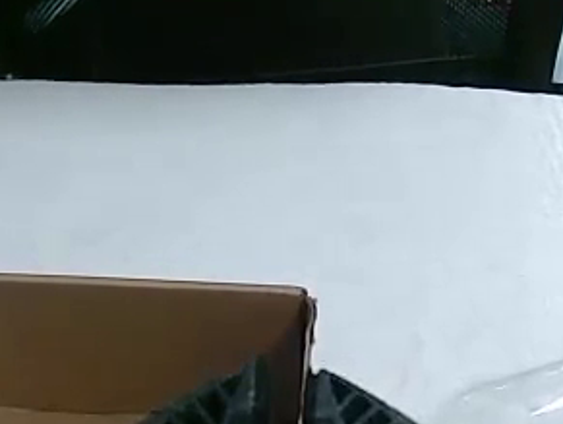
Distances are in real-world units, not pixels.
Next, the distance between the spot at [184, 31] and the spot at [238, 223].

roughly 318mm

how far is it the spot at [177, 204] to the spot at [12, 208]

roughly 69mm

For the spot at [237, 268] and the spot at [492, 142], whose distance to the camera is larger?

the spot at [492, 142]

